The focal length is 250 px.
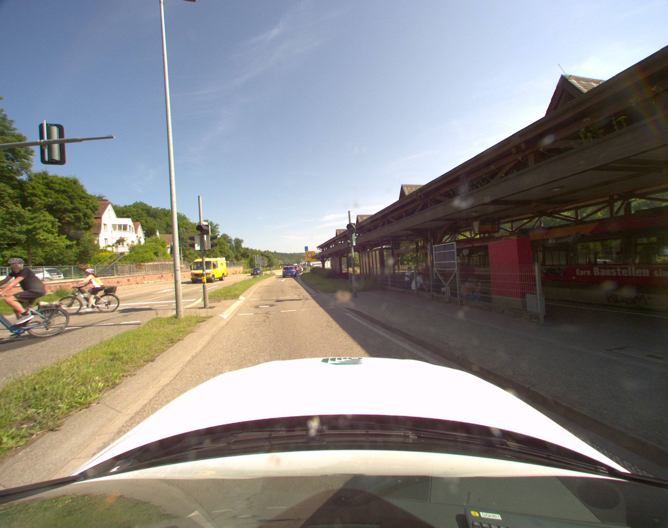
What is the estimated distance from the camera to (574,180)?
17.6 feet

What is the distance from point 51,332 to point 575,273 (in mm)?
20560

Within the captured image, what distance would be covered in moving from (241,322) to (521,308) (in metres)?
7.40

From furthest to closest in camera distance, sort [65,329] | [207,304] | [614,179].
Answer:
[207,304] → [65,329] → [614,179]

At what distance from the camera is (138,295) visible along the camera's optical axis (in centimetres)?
1614

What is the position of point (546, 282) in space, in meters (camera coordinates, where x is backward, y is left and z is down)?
(-13.12, -10.90, 1.04)

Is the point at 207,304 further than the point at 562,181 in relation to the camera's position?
Yes

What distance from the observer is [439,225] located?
11.8 metres

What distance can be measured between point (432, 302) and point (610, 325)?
13.9 ft

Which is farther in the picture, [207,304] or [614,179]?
[207,304]

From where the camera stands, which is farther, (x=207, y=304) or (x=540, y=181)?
(x=207, y=304)

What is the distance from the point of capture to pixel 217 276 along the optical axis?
95.1 ft

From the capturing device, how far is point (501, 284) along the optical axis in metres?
6.88

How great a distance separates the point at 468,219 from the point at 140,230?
90.3 m

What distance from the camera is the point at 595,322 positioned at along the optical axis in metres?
5.38

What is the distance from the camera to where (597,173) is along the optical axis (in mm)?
4917

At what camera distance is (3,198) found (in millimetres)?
27340

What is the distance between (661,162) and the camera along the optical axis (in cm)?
446

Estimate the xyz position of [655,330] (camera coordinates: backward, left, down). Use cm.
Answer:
(-467, -592, 126)

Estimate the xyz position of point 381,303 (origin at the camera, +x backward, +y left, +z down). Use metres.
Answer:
(-9.07, -1.57, 1.46)

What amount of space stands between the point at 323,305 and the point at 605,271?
1331 cm

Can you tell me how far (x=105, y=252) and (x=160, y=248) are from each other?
8.51 m

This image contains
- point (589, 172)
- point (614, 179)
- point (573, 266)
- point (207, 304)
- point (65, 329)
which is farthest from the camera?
point (573, 266)
